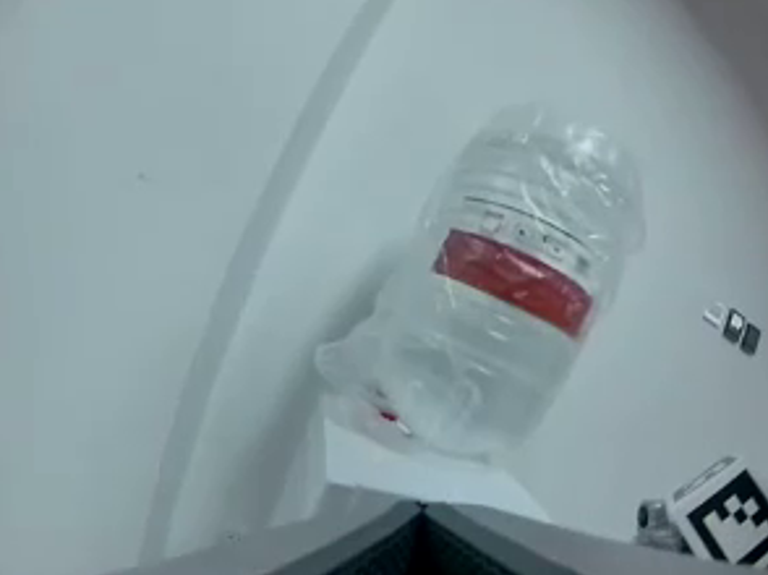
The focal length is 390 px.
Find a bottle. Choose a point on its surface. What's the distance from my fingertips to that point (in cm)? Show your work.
Where the fingertips would meet: at (443, 492), depth ≈ 11.0 cm
Bottle: at (500, 312), depth ≈ 44.1 cm
Ahead = object depth - fingertip depth = 44.1 - 11.0 = 33.1 cm
Right of the fingertips ≈ 8.7 cm
Down from the fingertips ≈ -5.3 cm
Distance = √(ahead² + right² + down²) = √(33.1² + 8.7² + (-5.3)²) = 34.6 cm
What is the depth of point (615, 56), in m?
0.937
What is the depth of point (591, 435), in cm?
100.5
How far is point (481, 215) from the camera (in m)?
0.468
